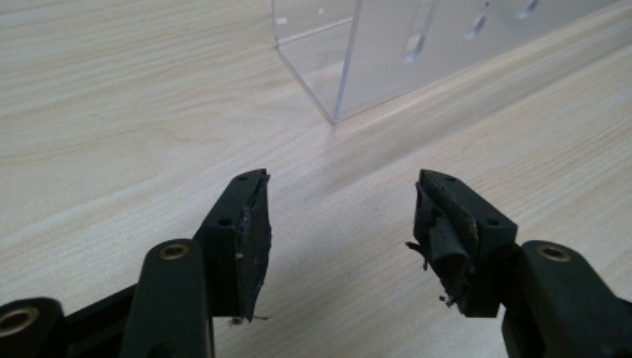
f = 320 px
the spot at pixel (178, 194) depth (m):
0.150
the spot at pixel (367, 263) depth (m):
0.142
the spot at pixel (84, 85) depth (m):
0.177
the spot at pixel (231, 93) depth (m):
0.180
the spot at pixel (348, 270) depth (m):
0.140
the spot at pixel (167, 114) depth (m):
0.171
